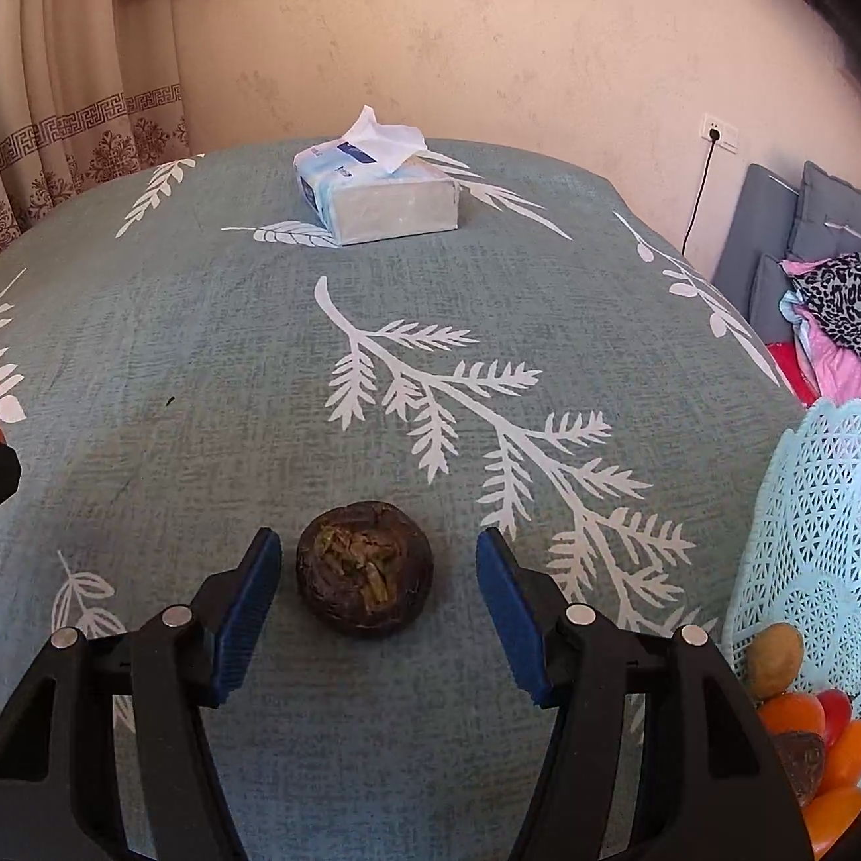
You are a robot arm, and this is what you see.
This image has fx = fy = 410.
Is the width of the dark brown wrinkled fruit at [363, 560] above 70 mm?
=> no
Need depth of the dark brown wrinkled fruit at [363, 560] from the camera.
=> 104 mm
